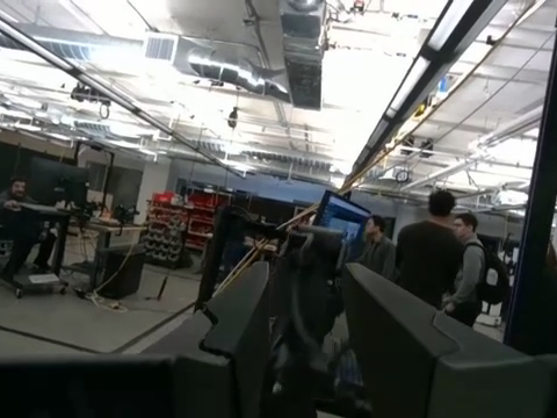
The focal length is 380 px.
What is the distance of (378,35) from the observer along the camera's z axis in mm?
3087

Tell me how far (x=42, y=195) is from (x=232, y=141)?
2484mm

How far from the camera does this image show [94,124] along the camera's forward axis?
528.2 centimetres

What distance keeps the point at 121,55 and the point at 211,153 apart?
193.9cm

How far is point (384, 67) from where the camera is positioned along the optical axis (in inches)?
136.97

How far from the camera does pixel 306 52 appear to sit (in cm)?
314.9

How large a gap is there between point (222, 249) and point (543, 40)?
3250mm

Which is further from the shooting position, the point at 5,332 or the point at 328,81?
the point at 328,81

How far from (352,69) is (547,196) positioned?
3.210m

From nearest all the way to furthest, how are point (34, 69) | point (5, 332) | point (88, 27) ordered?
point (5, 332) → point (88, 27) → point (34, 69)

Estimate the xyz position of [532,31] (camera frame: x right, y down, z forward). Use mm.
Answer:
(1968, -1375, 2925)

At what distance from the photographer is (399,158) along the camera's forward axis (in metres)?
5.295

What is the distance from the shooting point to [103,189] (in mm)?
5163

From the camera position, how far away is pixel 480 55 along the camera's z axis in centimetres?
333.3

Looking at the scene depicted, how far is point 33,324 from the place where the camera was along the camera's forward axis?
10.610 feet

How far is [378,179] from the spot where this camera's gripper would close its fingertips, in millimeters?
5510

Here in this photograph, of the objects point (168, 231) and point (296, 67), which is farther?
point (168, 231)

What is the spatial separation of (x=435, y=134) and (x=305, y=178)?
1847 millimetres

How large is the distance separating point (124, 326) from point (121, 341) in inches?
13.28

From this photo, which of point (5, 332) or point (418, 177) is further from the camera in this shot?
point (418, 177)

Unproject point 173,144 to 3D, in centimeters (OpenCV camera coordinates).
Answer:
(-154.7, -94.6, 551.0)

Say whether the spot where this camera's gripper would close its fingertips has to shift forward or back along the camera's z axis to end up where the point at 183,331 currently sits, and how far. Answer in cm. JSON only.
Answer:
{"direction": "back", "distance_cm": 4.4}

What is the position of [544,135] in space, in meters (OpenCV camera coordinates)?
(0.497, -0.138, 0.702)

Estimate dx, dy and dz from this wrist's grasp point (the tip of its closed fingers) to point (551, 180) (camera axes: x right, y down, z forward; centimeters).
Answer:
(49.2, -7.2, 58.0)

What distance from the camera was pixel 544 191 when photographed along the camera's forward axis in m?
0.691

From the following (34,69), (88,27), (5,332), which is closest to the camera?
(5,332)

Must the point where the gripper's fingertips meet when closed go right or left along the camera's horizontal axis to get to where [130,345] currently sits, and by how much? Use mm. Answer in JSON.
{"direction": "left", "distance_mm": 1288}
